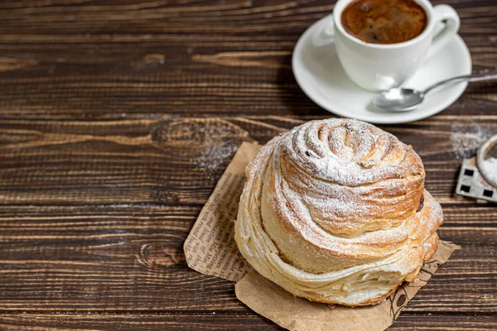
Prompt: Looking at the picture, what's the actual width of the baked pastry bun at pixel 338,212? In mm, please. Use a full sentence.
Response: Measured across, the baked pastry bun at pixel 338,212 comes to 110 mm.

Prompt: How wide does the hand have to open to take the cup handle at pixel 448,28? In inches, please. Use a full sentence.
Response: To grasp the cup handle at pixel 448,28, the gripper must open about 0.7 in.

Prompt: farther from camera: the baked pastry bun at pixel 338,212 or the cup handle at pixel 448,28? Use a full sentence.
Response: Between the cup handle at pixel 448,28 and the baked pastry bun at pixel 338,212, the one that lies farther from the camera is the cup handle.

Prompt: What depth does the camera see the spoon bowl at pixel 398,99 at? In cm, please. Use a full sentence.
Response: The camera is separated from the spoon bowl at pixel 398,99 by 57.6 cm.

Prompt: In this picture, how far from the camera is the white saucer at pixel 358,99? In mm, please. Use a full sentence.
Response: The estimated depth of the white saucer at pixel 358,99 from the camera is 584 mm.

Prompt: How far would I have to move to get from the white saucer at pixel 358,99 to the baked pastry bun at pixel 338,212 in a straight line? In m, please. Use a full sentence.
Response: Measured point to point, the white saucer at pixel 358,99 and the baked pastry bun at pixel 338,212 are 0.135 m apart.

